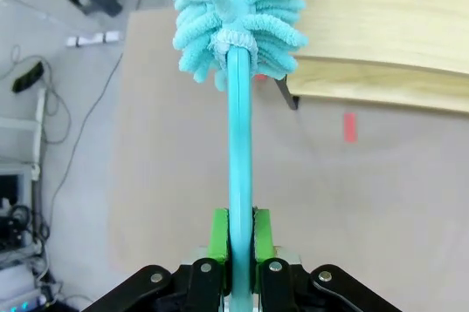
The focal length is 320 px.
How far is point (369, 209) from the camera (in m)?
0.54
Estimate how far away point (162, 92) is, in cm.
64.4
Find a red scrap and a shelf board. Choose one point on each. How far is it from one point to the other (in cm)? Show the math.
Red scrap: at (350, 127), depth: about 55.0 cm
Shelf board: at (407, 3), depth: about 21.5 cm
Gap across the image: about 11.3 cm
Depth gap = 55.0 - 21.5 = 33.5 cm
Total distance = sqrt(gap across the image^2 + depth gap^2) = sqrt(11.3^2 + 33.5^2) = 35.4 cm
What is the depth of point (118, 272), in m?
0.66
